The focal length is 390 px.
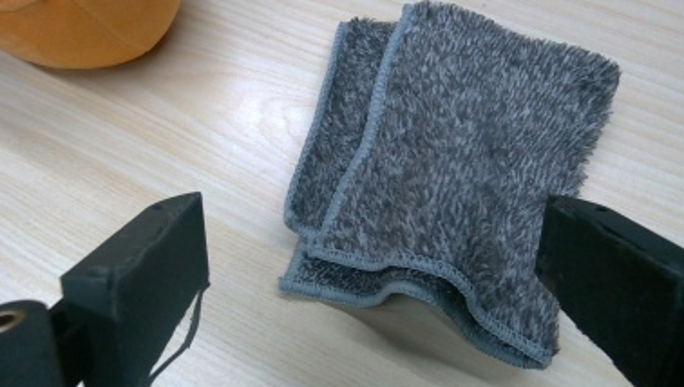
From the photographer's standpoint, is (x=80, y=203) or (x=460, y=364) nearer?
(x=460, y=364)

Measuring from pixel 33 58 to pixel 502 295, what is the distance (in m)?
0.232

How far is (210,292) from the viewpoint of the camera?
17.2cm

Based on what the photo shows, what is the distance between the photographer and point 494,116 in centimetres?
18.7

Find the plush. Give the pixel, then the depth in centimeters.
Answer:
(69, 9), 15.9 centimeters

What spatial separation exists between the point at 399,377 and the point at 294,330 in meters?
0.047

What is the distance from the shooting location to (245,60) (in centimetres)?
22.4

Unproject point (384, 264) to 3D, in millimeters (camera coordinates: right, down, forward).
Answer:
(15, 26, 142)

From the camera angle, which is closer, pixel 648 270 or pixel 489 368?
pixel 648 270

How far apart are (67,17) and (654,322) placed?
0.215 meters

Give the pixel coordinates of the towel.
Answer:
[458,165]

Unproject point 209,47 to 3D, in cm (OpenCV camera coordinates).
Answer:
(-7.8, -8.6, 22.7)

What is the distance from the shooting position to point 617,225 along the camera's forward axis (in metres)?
0.077

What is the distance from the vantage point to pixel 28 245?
178mm

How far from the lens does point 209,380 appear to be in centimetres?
15.8

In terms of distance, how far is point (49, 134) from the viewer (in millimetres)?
201

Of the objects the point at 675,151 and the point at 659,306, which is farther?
the point at 675,151

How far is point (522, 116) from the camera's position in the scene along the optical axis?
0.623 feet

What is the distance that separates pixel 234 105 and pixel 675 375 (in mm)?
200
